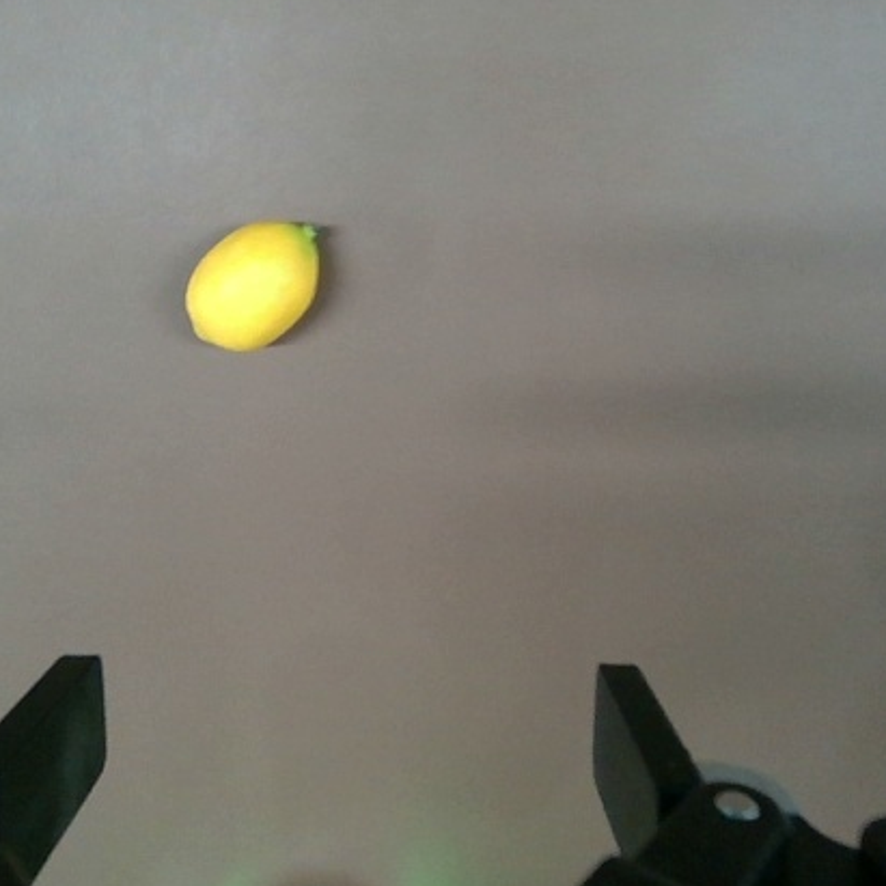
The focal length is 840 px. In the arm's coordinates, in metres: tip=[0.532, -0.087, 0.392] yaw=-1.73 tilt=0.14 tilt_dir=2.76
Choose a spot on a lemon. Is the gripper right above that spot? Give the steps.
Lemon: pixel (251, 292)
Spot straight below the gripper: (405, 353)
Error right in the picture: about -0.082 m
Error up in the picture: about 0.049 m
Picture right, in the arm's axes = (cos(yaw), sin(yaw)) = (cos(-1.73), sin(-1.73)) = (-0.159, -0.987)
Picture up, in the arm's axes = (-sin(yaw), cos(yaw)) = (0.987, -0.159)
Move = error right * picture right + error up * picture up = -0.082 * (-0.159, -0.987) + 0.049 * (0.987, -0.159) = (0.061, 0.073) m
Goal = tip + move = (0.532, -0.087) + (0.061, 0.073) = (0.593, -0.014) m
Length of the move = sqrt(0.061^2 + 0.073^2) = 0.095 m
Lined up (within 0.02 m)? 0.095 >= 0.02, so no
